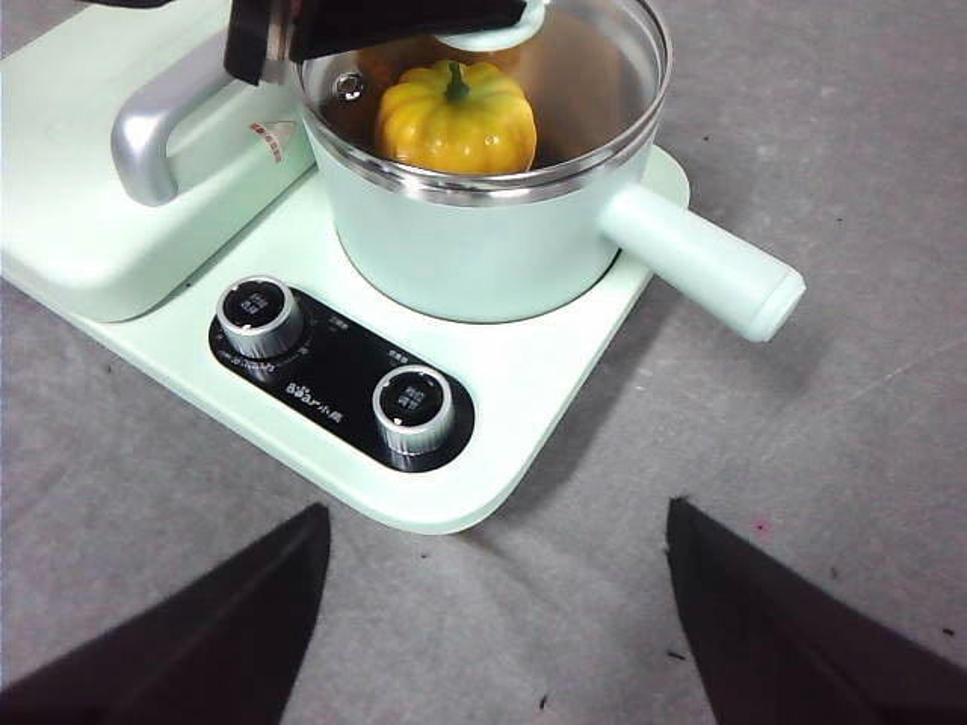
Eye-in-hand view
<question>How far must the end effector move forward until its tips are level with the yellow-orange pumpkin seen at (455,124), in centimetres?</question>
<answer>The yellow-orange pumpkin seen at (455,124): 23.7 centimetres.</answer>
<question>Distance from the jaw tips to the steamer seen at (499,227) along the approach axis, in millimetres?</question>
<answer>Looks like 163 millimetres.</answer>
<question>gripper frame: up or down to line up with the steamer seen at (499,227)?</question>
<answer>To aim directly at the steamer seen at (499,227), the end effector must shift, in its own frame, up.</answer>
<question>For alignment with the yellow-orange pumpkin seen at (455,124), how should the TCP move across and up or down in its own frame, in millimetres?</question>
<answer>It's 19 millimetres to the left and 59 millimetres up.</answer>
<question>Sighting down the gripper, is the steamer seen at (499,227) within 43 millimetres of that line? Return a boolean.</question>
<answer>true</answer>
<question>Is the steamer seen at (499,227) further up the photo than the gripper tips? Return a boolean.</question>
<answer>True.</answer>
